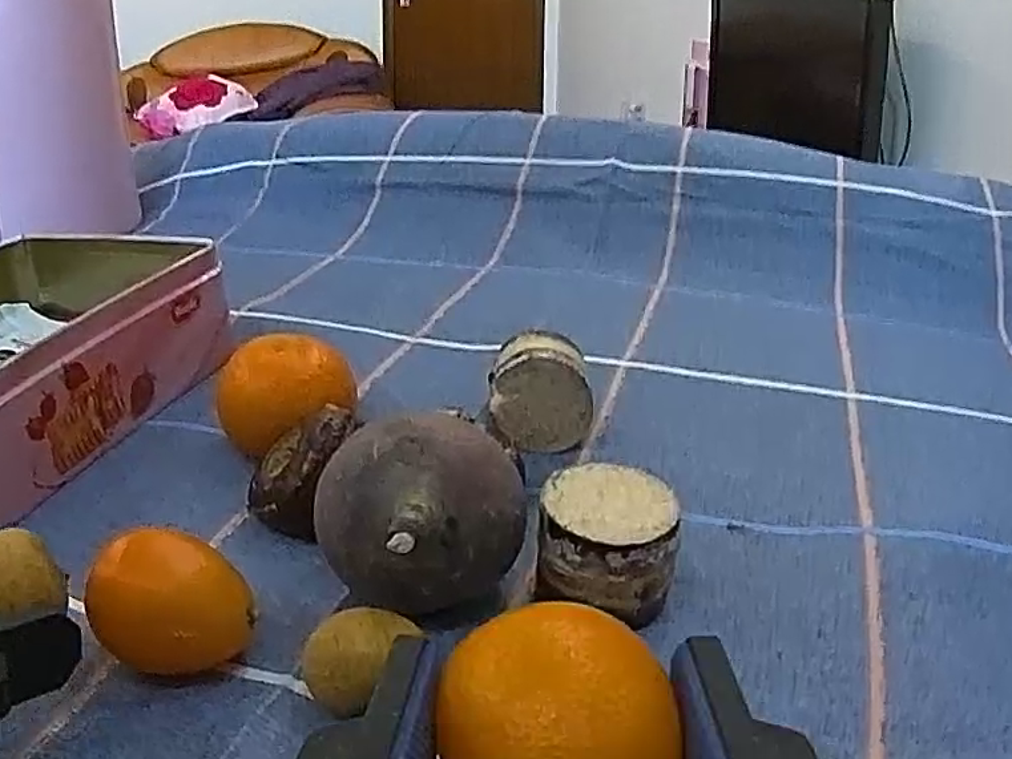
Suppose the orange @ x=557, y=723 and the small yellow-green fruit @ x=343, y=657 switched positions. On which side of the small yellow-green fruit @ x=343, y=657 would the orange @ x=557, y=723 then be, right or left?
left
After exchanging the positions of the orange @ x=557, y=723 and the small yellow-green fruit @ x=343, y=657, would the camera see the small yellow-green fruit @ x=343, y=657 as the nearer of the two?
yes
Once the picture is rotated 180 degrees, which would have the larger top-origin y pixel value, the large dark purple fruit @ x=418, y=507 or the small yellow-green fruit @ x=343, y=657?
the large dark purple fruit
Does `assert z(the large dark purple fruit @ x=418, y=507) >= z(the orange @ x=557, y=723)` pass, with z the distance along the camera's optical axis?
yes
